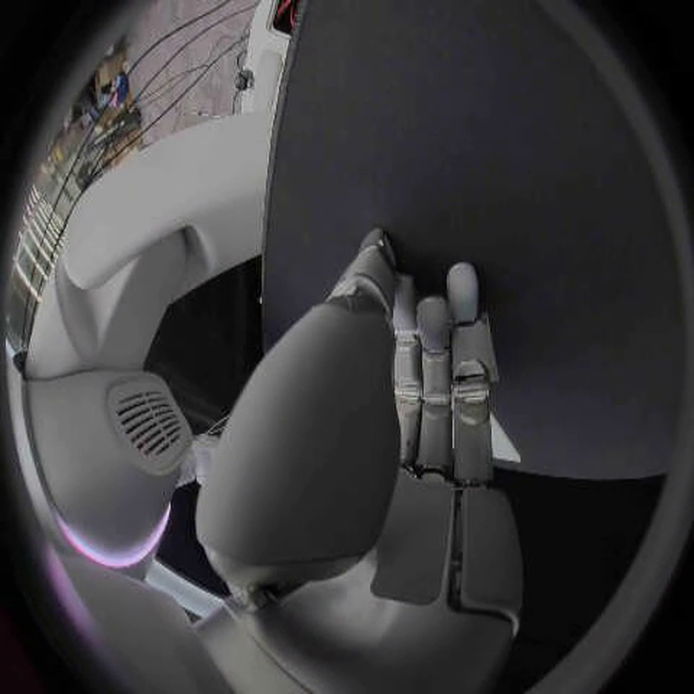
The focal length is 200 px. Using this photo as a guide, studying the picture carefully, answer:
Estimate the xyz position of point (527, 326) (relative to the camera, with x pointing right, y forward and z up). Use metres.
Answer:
(0.111, 0.094, 0.012)

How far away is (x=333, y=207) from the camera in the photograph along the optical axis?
0.357 feet

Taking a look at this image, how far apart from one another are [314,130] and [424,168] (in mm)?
57

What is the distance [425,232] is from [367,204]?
34mm

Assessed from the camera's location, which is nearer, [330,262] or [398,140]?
[398,140]

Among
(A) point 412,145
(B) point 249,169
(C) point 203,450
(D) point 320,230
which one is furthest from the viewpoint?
(C) point 203,450

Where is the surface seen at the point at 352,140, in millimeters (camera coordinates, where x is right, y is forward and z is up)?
(1, 74, 79)

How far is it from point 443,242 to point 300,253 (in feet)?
0.38

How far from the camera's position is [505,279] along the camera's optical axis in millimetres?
84

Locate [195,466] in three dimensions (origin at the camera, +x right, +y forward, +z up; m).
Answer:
(-0.458, 0.437, -0.279)

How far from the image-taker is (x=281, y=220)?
0.14 m

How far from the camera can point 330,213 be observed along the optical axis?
0.11 metres

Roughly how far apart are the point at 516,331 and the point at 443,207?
8.3 centimetres

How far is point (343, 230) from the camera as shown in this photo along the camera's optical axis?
0.391ft

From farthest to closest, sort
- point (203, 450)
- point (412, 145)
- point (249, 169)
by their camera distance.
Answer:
point (203, 450), point (249, 169), point (412, 145)

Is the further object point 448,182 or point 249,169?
point 249,169

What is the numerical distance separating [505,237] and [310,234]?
0.12 m

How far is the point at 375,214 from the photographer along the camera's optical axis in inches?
3.94

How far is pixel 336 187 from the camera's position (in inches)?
3.83

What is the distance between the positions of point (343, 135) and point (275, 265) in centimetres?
13.9

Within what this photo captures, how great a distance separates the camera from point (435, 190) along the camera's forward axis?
0.07 meters

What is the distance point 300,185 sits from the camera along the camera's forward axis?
106mm
